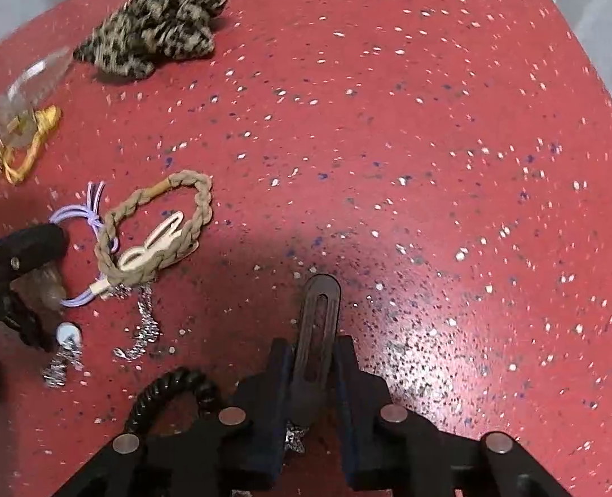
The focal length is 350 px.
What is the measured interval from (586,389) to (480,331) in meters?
0.068

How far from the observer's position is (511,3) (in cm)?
17.7

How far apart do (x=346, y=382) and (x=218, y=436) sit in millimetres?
37

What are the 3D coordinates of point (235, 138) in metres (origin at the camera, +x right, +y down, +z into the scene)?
(-0.033, -0.051, 0.155)

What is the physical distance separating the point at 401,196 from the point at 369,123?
3.8cm

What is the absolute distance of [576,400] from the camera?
0.110 meters

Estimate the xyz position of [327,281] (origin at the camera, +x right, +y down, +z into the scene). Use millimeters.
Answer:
(8, 12, 131)

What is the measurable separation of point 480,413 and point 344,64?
0.175 metres

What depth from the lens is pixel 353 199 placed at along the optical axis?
0.142 meters

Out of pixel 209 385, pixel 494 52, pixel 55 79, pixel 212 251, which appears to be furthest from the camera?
pixel 55 79

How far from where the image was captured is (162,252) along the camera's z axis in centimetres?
13.1

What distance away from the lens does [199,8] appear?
0.502 ft

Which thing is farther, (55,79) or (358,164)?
(55,79)

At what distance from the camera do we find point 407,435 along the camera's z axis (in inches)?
2.55

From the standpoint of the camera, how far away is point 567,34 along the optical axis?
0.548 ft

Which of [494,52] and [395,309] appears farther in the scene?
[494,52]

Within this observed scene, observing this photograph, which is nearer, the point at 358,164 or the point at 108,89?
the point at 358,164

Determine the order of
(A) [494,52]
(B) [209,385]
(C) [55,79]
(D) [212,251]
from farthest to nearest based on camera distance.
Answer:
(C) [55,79], (A) [494,52], (D) [212,251], (B) [209,385]

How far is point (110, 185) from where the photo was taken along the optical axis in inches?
6.13

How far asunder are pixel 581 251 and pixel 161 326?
194mm

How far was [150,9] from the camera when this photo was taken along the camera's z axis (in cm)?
14.5

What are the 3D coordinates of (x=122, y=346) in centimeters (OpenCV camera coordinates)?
(-8.0, 4.2, 13.3)

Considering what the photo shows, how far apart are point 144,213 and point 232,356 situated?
77 millimetres
